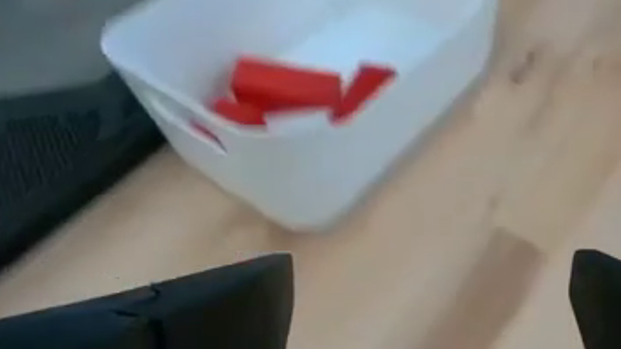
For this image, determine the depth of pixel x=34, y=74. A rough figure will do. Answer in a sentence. From where the picture was taken, pixel x=34, y=74 is about 2106mm away.
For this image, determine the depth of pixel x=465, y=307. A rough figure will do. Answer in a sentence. From where the picture was taken, pixel x=465, y=307 is about 251mm away.
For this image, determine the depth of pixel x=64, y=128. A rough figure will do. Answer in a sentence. From where the picture was taken, pixel x=64, y=128 is about 853mm away.
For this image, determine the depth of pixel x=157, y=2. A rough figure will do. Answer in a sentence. From where the picture was taken, pixel x=157, y=2 is about 315mm away.
